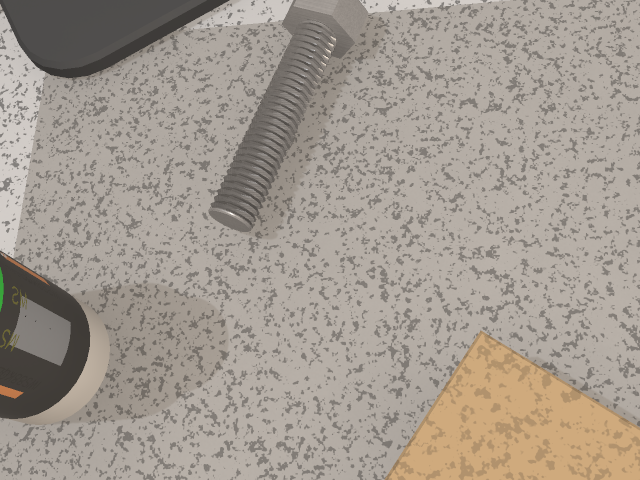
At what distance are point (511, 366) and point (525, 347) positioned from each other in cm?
4.3

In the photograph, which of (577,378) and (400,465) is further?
(577,378)

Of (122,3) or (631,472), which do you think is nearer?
(631,472)

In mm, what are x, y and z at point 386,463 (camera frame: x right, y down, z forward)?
(20, 66, 217)

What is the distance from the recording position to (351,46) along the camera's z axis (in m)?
0.260

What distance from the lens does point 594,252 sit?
0.230 meters

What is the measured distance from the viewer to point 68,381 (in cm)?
22.1

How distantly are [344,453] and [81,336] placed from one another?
0.287 feet

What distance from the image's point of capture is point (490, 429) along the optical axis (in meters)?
0.177

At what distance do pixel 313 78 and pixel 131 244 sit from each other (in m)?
0.086

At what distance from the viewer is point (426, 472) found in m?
0.176

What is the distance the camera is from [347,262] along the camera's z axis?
0.241 m

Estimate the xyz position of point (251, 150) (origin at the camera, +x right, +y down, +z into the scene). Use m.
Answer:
(-0.023, -0.029, 0.241)

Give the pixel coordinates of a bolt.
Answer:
(285,104)

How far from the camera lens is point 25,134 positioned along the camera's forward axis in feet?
0.921

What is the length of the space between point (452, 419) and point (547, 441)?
0.023 meters

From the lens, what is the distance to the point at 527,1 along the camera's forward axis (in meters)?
0.267

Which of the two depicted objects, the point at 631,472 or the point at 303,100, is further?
the point at 303,100
